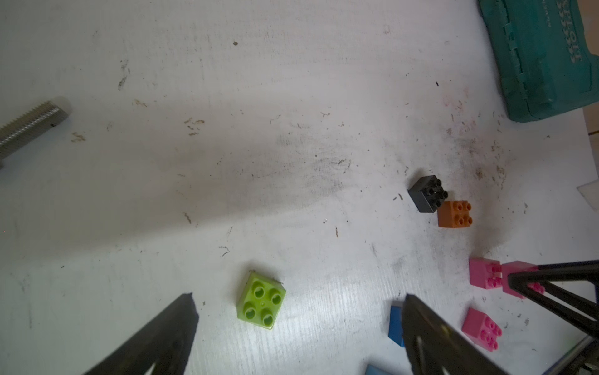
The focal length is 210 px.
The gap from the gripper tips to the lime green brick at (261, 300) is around 9 cm.
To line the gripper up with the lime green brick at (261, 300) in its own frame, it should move 3 cm left and 7 cm down.
